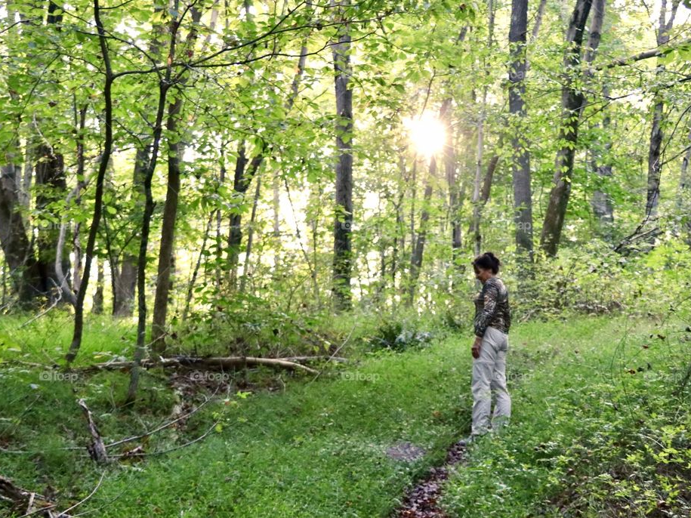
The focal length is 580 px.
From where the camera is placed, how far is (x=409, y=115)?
39.8 feet

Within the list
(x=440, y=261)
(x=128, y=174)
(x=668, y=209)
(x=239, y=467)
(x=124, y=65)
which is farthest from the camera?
(x=440, y=261)

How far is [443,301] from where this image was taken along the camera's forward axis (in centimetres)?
1494

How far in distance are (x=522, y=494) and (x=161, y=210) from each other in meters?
7.32

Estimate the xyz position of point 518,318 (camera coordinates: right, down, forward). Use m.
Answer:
(4.47, 1.53, 14.90)

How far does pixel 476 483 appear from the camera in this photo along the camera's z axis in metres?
5.86

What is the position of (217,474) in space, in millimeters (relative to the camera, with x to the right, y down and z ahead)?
(-1377, 2313, 6185)

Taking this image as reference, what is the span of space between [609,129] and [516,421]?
54.7 feet

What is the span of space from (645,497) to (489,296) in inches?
138

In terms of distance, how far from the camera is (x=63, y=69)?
313 inches

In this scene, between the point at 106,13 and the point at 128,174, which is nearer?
the point at 106,13

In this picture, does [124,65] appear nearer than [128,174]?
Yes

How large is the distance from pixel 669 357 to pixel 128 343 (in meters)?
7.96

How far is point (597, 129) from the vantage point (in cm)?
2003

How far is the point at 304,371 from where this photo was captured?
983 cm

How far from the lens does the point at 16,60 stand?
798cm

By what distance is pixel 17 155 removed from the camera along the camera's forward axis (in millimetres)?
8558

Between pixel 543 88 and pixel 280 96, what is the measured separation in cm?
750

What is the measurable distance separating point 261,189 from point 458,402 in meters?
10.6

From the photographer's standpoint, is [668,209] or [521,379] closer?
[521,379]

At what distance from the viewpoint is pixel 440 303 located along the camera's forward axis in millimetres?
14991

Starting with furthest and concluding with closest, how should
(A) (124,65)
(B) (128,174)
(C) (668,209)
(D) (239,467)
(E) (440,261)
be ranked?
(E) (440,261), (B) (128,174), (C) (668,209), (A) (124,65), (D) (239,467)

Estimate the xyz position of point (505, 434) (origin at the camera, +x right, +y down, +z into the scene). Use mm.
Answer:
(1933, 2119, 6956)
